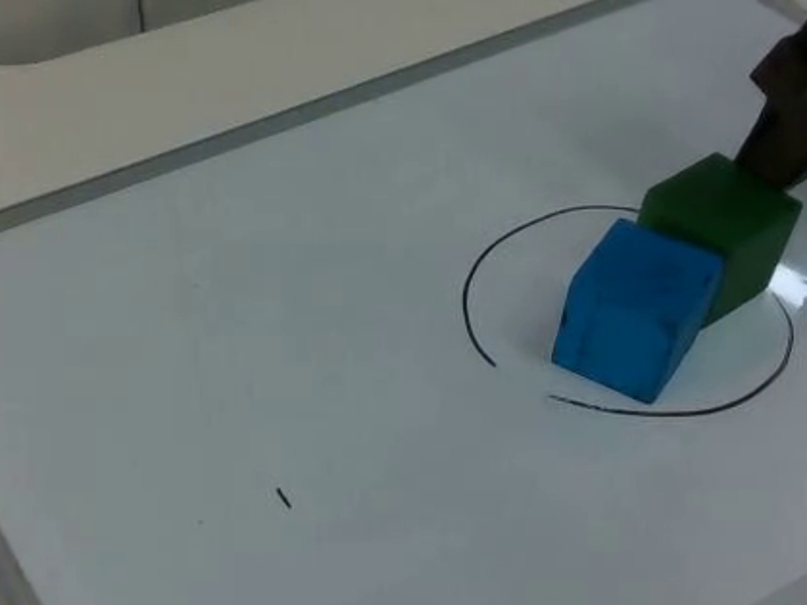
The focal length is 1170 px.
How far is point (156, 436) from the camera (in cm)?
50.9
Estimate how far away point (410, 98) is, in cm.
67.0
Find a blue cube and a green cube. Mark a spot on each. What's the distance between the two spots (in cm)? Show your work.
Blue cube: pixel (640, 294), depth: about 48.5 cm
Green cube: pixel (717, 208), depth: about 51.5 cm
Difference across the image: about 5.9 cm
Depth difference = 51.5 - 48.5 = 3.0 cm
Distance = sqrt(difference across the image^2 + depth difference^2) = sqrt(5.9^2 + 3.0^2) = 6.6 cm
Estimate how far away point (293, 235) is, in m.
0.594
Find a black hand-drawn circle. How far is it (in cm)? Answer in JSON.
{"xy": [594, 208], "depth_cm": 60.4}
